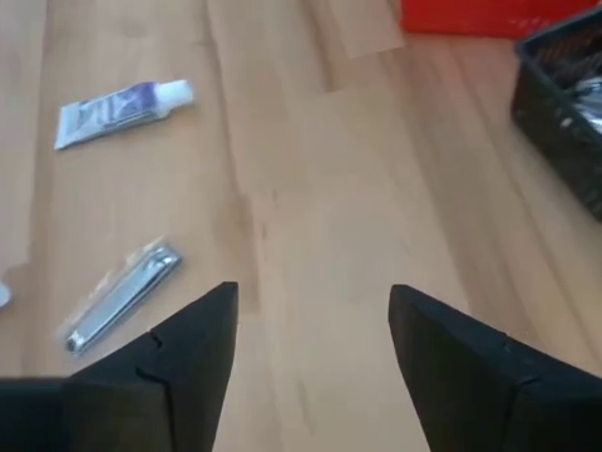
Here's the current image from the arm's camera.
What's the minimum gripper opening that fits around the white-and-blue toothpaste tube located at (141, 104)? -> around 2.5 cm
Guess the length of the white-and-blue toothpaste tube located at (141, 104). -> around 9.8 cm
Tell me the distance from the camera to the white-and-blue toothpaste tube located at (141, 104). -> around 27.3 cm
